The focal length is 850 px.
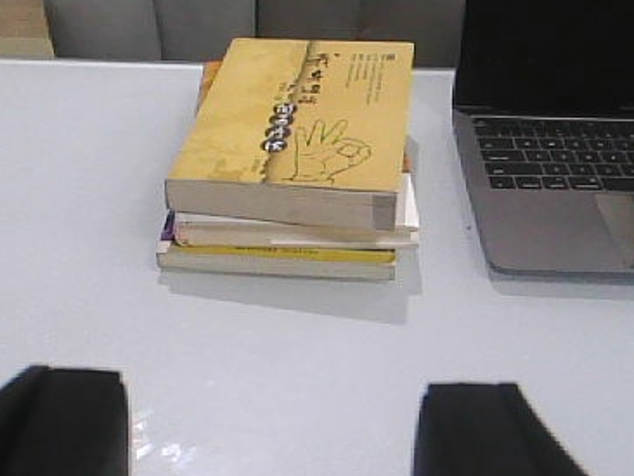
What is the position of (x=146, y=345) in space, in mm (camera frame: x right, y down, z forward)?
(-100, 63, 494)

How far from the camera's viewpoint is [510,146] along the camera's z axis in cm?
67.0

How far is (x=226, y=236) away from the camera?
53.8cm

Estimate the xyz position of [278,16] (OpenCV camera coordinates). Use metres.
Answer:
(-0.048, -0.270, 1.035)

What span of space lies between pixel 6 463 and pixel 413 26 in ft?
3.07

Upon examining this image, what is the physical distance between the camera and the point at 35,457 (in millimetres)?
94

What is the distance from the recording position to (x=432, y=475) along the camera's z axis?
0.341ft

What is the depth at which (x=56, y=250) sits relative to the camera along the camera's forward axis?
0.56 meters

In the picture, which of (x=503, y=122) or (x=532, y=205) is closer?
(x=532, y=205)

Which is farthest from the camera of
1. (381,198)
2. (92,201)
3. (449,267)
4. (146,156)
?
(146,156)

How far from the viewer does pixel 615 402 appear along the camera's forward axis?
47.5 centimetres

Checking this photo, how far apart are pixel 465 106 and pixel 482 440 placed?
2.082ft

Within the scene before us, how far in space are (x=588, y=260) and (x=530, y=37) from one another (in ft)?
0.70

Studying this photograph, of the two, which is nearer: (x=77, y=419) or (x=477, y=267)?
(x=77, y=419)

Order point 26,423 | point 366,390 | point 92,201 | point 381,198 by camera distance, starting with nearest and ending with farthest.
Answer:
point 26,423
point 366,390
point 381,198
point 92,201

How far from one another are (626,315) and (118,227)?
33.5 cm

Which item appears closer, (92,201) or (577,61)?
(92,201)

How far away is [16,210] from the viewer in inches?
23.39

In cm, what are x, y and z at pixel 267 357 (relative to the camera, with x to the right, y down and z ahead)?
(-2.9, 6.9, 49.1)

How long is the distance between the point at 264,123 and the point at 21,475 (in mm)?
496

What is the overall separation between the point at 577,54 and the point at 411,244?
0.837 ft

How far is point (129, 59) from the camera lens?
97.4 cm

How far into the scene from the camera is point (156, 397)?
1.520 ft
